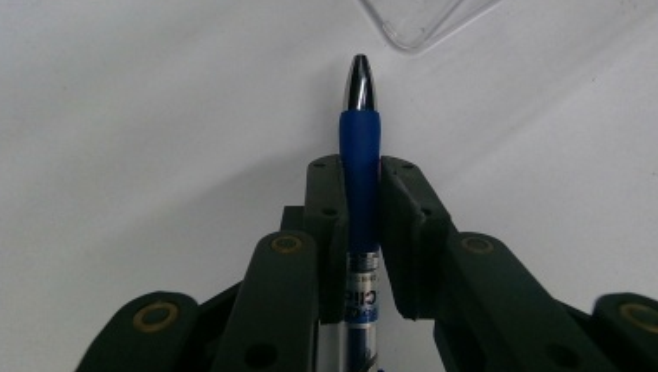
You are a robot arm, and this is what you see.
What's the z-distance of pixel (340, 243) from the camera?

74 mm

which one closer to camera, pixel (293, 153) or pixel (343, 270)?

Pixel (343, 270)

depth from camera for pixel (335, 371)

107 mm

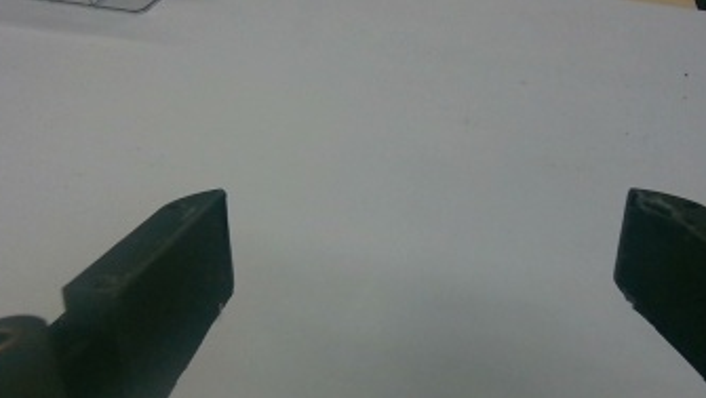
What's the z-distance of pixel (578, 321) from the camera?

175 mm

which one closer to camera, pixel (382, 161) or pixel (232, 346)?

Pixel (232, 346)

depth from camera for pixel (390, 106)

261 mm

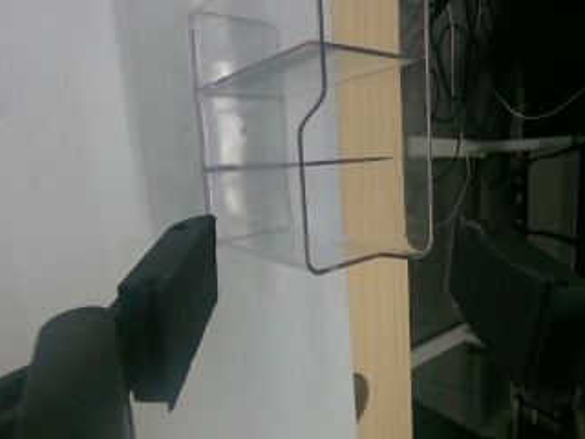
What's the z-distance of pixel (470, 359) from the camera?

1678 mm

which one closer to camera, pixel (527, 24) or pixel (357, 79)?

Pixel (357, 79)

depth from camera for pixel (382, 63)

162 mm

